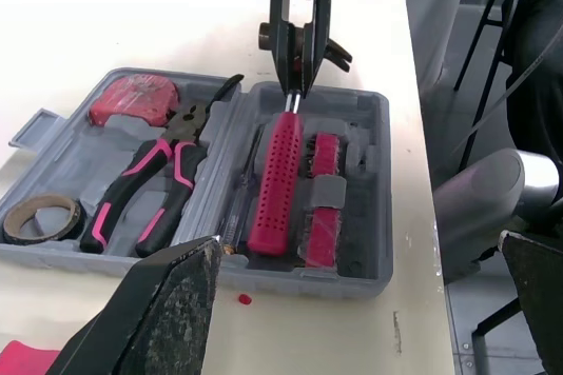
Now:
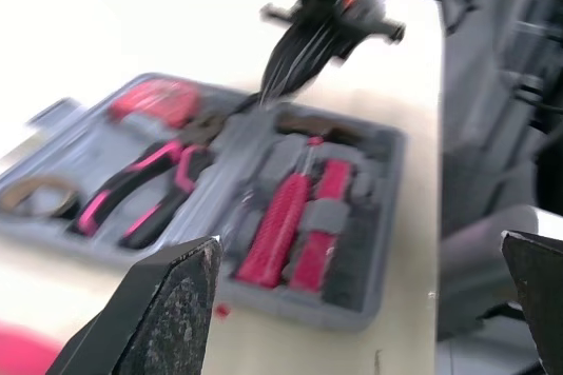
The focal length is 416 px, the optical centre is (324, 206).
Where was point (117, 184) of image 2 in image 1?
[117, 193]
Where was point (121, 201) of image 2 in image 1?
[123, 210]
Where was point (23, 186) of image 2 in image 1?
[24, 210]
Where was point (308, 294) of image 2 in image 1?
[324, 270]
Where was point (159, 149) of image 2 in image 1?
[151, 149]
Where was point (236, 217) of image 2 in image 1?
[240, 207]
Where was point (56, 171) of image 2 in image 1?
[51, 188]
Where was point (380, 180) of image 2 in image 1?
[369, 148]
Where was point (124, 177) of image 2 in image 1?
[123, 184]
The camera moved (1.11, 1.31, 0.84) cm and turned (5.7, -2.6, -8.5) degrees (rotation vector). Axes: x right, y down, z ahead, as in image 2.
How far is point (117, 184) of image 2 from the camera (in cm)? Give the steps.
Same point in image 1: (117, 193)
Lens distortion: small
With the camera's turn undone = (117, 193) rotated by (-5.7, 2.6, 8.5) degrees = (141, 206)
Shift in x = 141 - 117 = 24 px
Pixels from centre = 141 - 324 = -183 px
Depth = (focal length * move right - pixels from centre * move ahead) / shift = (416 * 1.11 - (-183) * 0.84) / 24 = (461.76 - (-153.72)) / 24 = 615.48 / 24 = 25.6 cm
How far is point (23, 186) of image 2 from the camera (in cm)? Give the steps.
Same point in image 1: (24, 210)
Lens distortion: small
With the camera's turn undone = (24, 210) rotated by (-5.7, 2.6, 8.5) degrees = (51, 209)
Shift in x = 51 - 23 = 28 px
Pixels from centre = 51 - 324 = -273 px
Depth = (focal length * move right - pixels from centre * move ahead) / shift = (416 * 1.11 - (-273) * 0.84) / 28 = (461.76 - (-229.32)) / 28 = 691.08 / 28 = 24.7 cm
